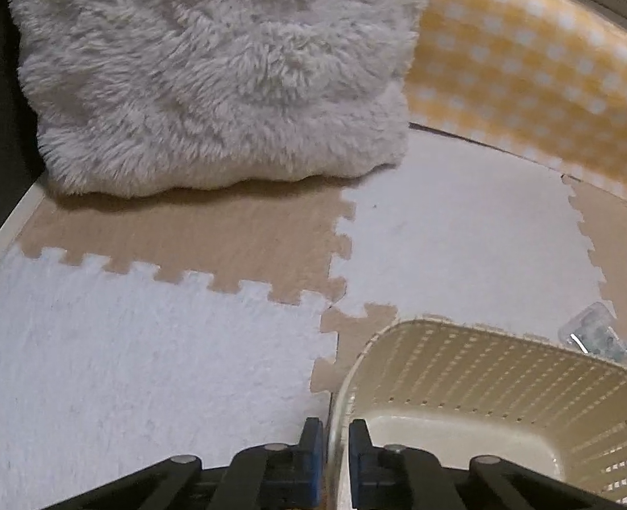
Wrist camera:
The fluffy cushion located at (219, 45) is how far from the camera? Write 'None' for anything that's not in the picture.
11.1 inches

Point to the cream slotted basket. Write 'None' for anything that's not in the picture.
(498, 387)

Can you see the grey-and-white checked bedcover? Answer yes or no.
no

